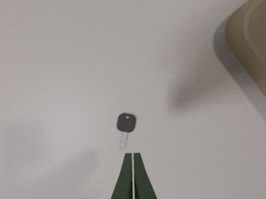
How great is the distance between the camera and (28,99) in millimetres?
227

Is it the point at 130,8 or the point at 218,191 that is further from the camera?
the point at 218,191

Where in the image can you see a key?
(126, 127)

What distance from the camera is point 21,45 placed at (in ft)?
0.720

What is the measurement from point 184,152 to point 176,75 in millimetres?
87

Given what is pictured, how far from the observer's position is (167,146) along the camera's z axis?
9.40 inches

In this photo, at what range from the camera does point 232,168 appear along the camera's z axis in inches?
9.63

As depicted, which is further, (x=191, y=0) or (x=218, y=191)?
(x=218, y=191)

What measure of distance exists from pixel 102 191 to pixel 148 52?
163 mm

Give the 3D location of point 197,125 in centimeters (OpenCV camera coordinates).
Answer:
(7.1, 2.8, 23.6)

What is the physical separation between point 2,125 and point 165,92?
178mm

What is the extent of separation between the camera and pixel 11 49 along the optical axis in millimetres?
220

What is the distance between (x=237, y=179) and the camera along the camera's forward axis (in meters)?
0.247

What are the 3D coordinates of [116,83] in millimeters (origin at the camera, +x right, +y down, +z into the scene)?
(-18, -17, 227)

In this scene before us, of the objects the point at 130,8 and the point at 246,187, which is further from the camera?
the point at 246,187

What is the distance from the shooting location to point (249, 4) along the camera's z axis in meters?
0.191

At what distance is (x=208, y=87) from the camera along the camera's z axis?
0.757 ft

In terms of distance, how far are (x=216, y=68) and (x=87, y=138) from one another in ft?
0.516
